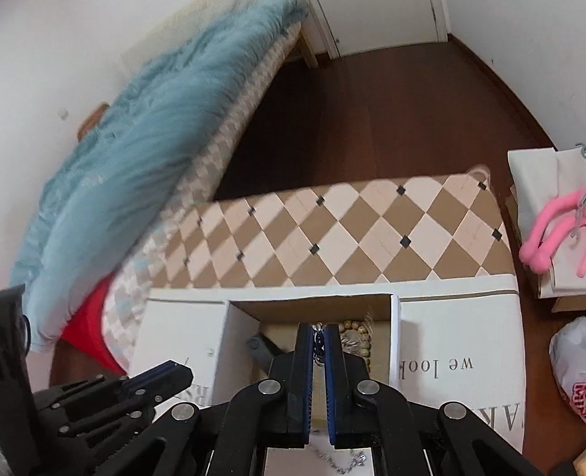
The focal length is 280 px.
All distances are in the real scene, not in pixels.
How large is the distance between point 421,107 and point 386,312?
125.7 centimetres

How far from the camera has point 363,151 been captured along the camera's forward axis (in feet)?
3.702

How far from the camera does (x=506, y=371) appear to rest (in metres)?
0.196

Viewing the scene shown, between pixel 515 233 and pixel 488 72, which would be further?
pixel 488 72

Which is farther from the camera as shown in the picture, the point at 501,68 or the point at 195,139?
the point at 501,68

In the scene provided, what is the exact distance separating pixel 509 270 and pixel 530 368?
496 millimetres

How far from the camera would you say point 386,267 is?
319mm

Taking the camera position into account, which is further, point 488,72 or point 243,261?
point 488,72

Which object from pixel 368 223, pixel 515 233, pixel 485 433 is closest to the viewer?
pixel 485 433

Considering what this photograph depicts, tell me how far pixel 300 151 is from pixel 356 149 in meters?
0.276

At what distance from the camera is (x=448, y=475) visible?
0.040 metres

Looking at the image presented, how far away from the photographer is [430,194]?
347 millimetres

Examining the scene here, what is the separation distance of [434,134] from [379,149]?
0.839ft

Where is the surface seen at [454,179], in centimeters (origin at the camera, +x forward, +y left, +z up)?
(34.4, -22.5, 8.8)

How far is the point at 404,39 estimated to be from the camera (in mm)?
1601

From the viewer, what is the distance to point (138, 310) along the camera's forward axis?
18.40 inches

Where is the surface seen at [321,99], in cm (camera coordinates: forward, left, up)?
(151.3, -15.3, 82.7)

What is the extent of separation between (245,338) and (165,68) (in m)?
1.941

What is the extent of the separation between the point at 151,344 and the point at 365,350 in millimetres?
352

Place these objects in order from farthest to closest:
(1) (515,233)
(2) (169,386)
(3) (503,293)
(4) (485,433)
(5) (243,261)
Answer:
(1) (515,233), (5) (243,261), (3) (503,293), (2) (169,386), (4) (485,433)

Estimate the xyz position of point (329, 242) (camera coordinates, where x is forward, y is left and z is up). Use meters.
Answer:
(0.372, -0.049, -0.007)

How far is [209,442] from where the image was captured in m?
0.059

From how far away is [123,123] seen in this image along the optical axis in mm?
1025
